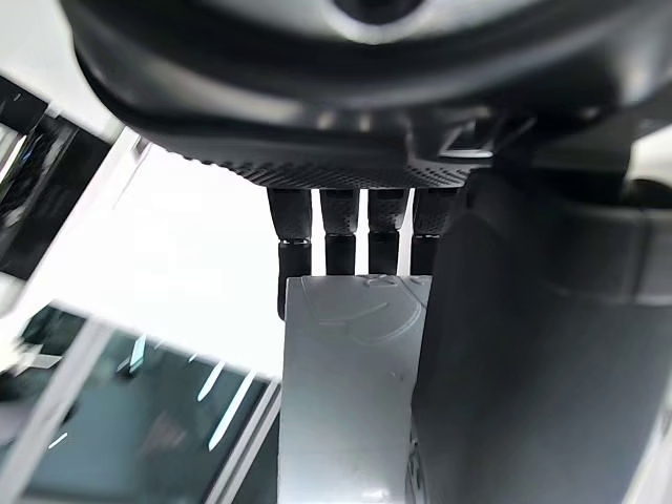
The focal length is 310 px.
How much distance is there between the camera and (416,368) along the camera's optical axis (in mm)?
85

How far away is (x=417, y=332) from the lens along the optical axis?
3.44 inches

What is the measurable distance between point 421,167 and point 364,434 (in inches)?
2.62

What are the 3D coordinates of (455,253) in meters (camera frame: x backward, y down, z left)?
(-0.056, -0.003, -0.019)

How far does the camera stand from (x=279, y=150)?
0.060 meters

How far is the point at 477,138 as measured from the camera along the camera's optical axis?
0.173 feet

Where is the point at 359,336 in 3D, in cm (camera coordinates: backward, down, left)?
(-8.9, 1.9, -0.3)

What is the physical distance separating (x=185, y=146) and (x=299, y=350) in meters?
0.059

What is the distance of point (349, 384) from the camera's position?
3.35 inches

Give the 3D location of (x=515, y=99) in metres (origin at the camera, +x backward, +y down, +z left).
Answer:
(-0.046, -0.024, -0.024)

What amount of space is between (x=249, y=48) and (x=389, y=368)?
75 mm

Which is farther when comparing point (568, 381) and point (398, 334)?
point (398, 334)

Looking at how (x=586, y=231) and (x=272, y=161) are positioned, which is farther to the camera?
(x=272, y=161)

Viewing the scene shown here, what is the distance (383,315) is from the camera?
0.091 meters

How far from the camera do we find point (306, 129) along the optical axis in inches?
2.12

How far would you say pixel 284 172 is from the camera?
7.4 centimetres

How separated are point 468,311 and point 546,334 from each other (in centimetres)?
1.2

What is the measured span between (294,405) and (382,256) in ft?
0.272

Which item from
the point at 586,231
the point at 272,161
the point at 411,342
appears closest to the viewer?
the point at 586,231

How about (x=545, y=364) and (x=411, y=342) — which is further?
(x=411, y=342)

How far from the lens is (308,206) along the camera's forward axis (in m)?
0.131

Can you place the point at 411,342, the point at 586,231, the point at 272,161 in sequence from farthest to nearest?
the point at 411,342, the point at 272,161, the point at 586,231

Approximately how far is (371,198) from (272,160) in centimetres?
7.4
